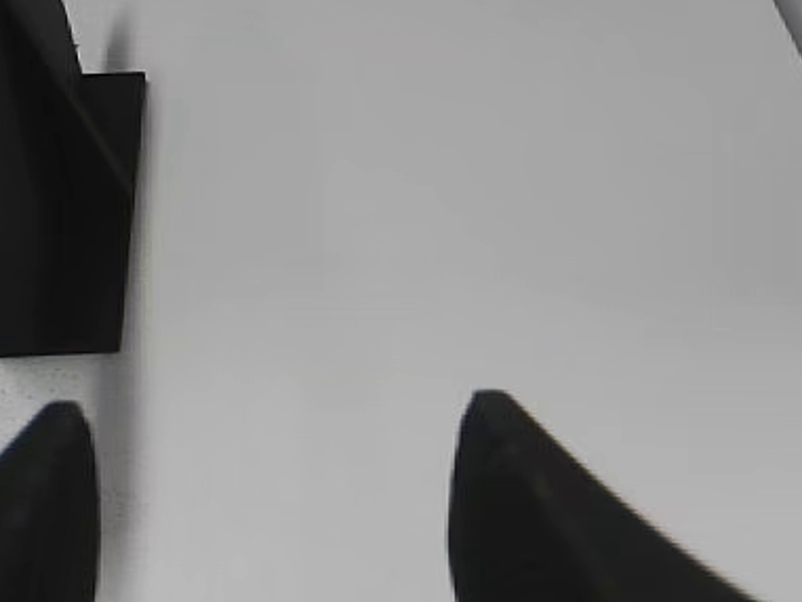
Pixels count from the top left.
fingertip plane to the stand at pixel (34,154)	27.4 cm
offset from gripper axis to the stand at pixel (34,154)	8.7 cm to the left and 5.1 cm down
